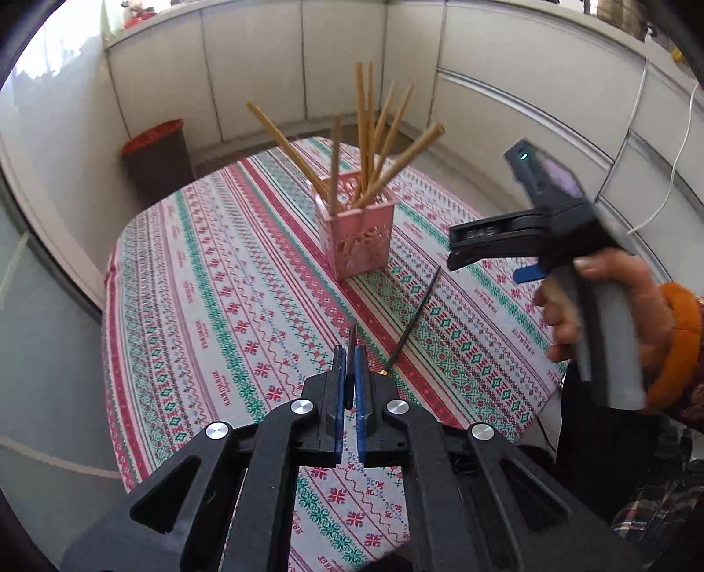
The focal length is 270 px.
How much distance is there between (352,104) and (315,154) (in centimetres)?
89.4

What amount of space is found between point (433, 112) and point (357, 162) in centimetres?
70.1

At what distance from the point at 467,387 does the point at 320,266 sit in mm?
224

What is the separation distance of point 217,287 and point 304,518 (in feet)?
0.92

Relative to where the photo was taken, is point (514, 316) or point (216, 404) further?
point (514, 316)

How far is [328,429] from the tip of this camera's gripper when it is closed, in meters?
0.06

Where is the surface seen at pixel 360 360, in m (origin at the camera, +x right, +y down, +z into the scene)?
(0.004, 0.029, 0.108)

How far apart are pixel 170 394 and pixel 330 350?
7.42 inches

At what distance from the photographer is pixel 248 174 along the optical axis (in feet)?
1.51

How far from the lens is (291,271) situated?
0.33 m

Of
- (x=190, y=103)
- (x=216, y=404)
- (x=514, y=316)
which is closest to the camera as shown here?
(x=216, y=404)

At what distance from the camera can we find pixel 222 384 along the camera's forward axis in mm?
244

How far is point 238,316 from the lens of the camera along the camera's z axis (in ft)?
0.96

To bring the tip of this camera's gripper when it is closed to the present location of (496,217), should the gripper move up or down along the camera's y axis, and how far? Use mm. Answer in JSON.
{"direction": "up", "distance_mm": 86}

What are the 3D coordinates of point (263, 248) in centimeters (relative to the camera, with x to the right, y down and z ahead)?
(-12.1, -5.3, 35.6)

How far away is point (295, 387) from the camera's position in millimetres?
247

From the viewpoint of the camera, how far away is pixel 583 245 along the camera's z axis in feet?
0.38

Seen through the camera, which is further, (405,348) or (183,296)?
(183,296)

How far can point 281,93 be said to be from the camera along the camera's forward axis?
3.084 ft

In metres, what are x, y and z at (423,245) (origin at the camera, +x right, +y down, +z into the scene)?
(0.098, -0.058, 0.362)

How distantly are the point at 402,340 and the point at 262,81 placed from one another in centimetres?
116.8

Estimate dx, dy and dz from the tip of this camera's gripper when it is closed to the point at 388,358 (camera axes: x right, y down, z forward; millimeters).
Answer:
(38, 37, 137)

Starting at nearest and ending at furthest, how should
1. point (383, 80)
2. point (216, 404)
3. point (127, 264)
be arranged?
point (216, 404) → point (127, 264) → point (383, 80)

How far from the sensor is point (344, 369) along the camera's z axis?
0.344ft

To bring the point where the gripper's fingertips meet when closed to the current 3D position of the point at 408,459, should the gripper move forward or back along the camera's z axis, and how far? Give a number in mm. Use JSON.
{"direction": "back", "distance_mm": 68}

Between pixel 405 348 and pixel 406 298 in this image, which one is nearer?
pixel 405 348

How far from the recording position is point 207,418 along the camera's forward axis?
221 millimetres
